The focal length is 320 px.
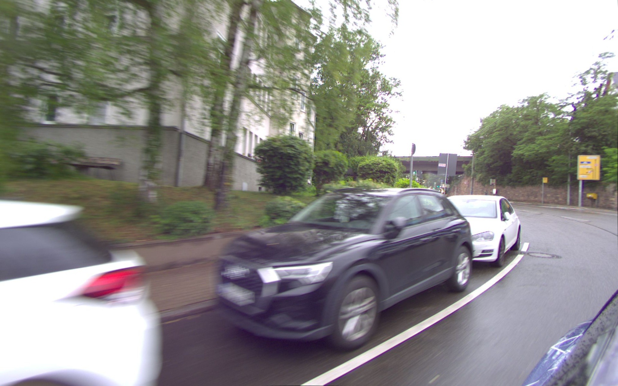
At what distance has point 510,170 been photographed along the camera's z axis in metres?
54.7

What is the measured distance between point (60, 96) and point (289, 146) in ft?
20.9

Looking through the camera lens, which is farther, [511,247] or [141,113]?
[141,113]

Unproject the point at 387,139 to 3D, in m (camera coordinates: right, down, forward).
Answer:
(15.77, -9.27, 61.28)

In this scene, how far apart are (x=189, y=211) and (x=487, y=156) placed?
177 feet

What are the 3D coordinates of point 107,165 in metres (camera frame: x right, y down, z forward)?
(-6.56, -0.75, 10.62)

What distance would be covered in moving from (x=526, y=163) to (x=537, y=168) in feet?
6.18

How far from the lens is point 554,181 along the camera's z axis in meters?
41.1

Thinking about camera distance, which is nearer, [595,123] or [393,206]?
[393,206]

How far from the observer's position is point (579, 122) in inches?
1394

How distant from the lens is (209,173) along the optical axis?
8.82 meters

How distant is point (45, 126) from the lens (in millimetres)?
11174

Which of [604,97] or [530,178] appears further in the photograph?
[530,178]

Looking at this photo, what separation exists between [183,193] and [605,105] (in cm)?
4380

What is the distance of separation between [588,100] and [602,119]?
11678 millimetres

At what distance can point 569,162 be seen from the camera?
39794mm

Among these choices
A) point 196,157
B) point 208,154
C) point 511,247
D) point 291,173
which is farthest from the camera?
point 196,157

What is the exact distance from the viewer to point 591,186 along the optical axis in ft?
116

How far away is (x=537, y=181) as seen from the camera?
44.6 metres

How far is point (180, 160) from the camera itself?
10393 mm

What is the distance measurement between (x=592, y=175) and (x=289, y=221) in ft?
137

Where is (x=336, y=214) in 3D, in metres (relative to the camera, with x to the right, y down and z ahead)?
(0.52, 0.39, 5.20)

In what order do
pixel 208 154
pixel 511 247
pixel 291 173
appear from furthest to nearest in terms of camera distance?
pixel 291 173, pixel 208 154, pixel 511 247
